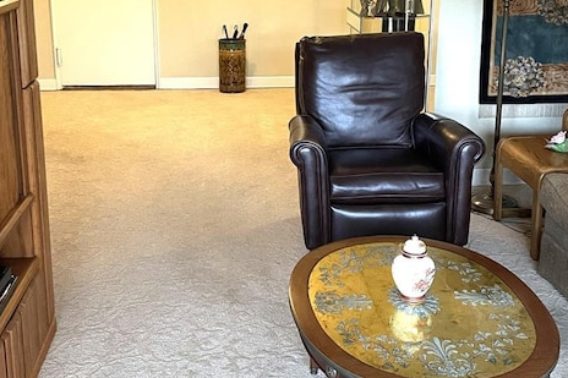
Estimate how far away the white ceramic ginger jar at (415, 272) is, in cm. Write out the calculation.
Endpoints: (415, 235), (414, 302)
Actual size: about 19.1 cm
Size in pixels = sqrt((415 - 414)^2 + (302 - 235)^2) = 67 px
Focal length: about 760 px
Depth = focal length * actual size / size in pixels = 760 * 19.1 / 67 = 216.7 cm
